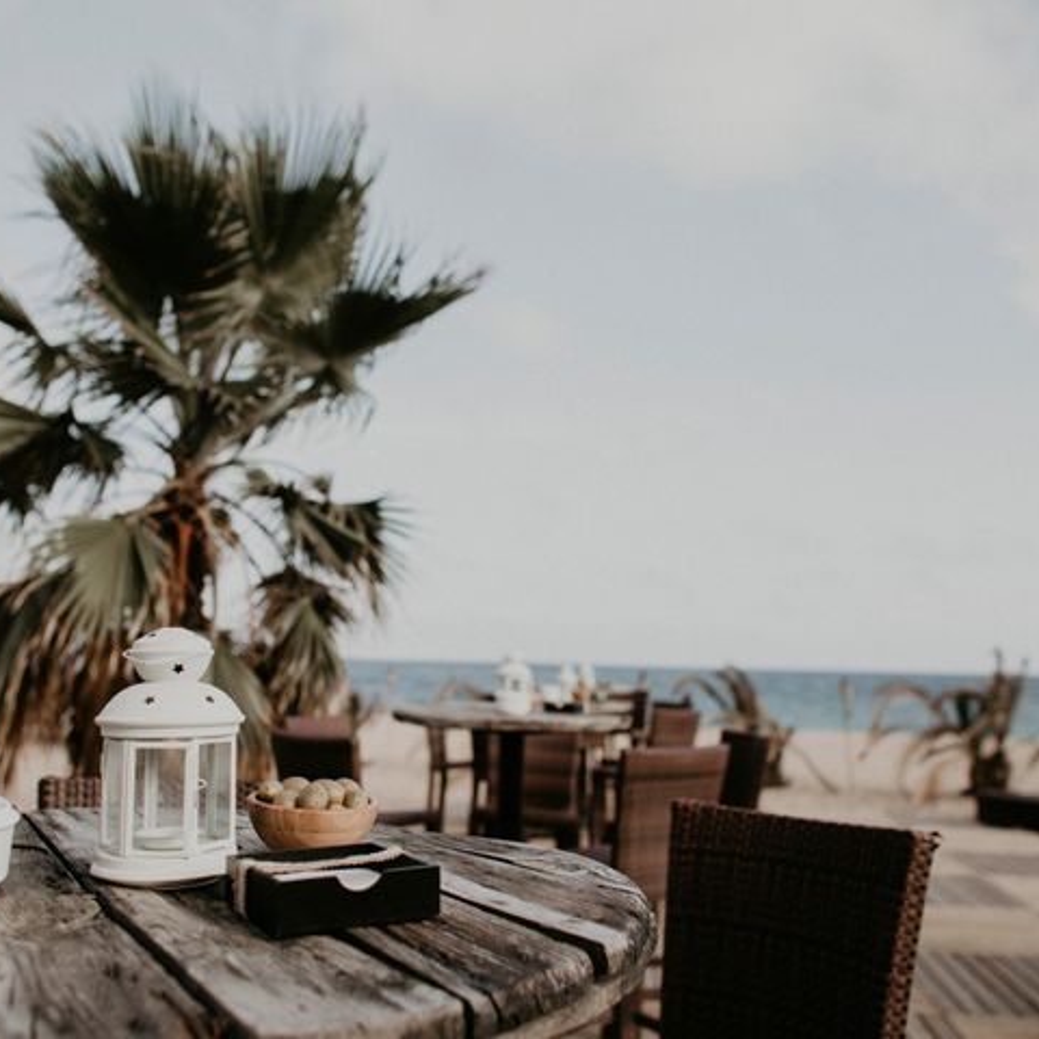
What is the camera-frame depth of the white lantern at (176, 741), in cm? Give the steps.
Edges: (169, 627), (161, 887)
Physical size across the view ~ 32.2 cm
Apparent size = sqrt((169 - 161)**2 + (887 - 627)**2) = 260 px
Focal length ~ 990 px
Distance = focal length * physical size / apparent size = 990 * 32.2 / 260 = 122.6 cm
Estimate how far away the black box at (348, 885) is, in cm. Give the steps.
Edges: (232, 900), (441, 880)
Physical size across the view ~ 22.6 cm
Apparent size = sqrt((441 - 232)**2 + (900 - 880)**2) = 210 px
Distance = focal length * physical size / apparent size = 990 * 22.6 / 210 = 106.5 cm
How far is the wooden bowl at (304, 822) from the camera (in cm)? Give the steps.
Edges: (249, 820), (376, 819)
Physical size across the view ~ 16.9 cm
Apparent size = sqrt((376 - 249)**2 + (820 - 819)**2) = 127 px
Distance = focal length * physical size / apparent size = 990 * 16.9 / 127 = 131.7 cm
